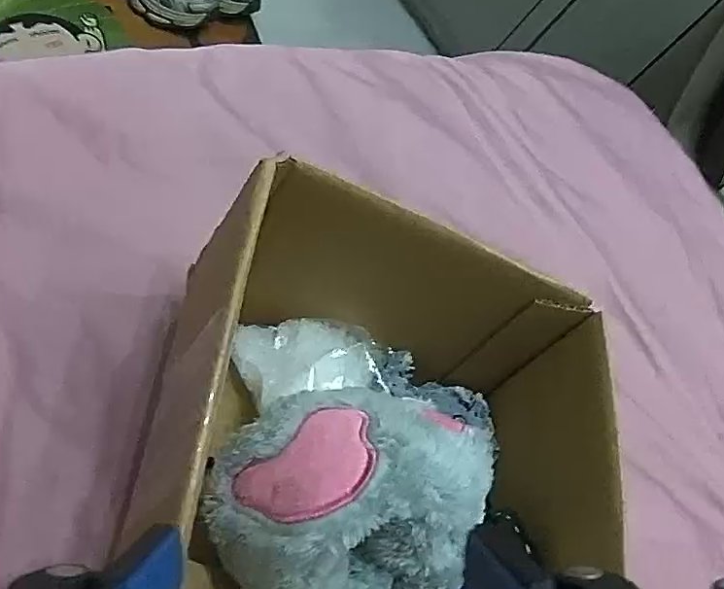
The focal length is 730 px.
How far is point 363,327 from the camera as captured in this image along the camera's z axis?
0.299 metres

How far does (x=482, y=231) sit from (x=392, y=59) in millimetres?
148

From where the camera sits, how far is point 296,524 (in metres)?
0.200

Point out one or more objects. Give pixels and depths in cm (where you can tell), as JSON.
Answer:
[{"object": "open cardboard box", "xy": [392, 244], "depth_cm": 26.8}, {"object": "clear plastic bag", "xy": [293, 361]}, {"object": "grey plush toy", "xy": [343, 497], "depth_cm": 20.0}]

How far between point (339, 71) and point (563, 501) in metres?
0.300

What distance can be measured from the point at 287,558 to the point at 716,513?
1.056 feet

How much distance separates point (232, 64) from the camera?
1.296 feet

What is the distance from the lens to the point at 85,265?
28.0 centimetres

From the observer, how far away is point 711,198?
65.2cm

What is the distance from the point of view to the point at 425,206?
1.339 ft

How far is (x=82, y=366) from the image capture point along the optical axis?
257 millimetres

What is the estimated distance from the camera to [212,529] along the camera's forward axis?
8.82 inches

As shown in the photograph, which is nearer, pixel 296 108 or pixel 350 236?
pixel 350 236

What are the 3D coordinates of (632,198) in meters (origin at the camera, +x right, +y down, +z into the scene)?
(0.217, -0.080, 0.553)

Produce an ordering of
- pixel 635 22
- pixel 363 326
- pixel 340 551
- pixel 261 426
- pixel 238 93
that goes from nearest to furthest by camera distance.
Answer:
pixel 340 551 → pixel 261 426 → pixel 363 326 → pixel 238 93 → pixel 635 22

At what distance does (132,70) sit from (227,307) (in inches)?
8.31

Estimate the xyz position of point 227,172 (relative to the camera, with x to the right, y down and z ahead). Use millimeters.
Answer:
(-64, -60, 345)

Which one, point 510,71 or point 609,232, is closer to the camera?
point 609,232
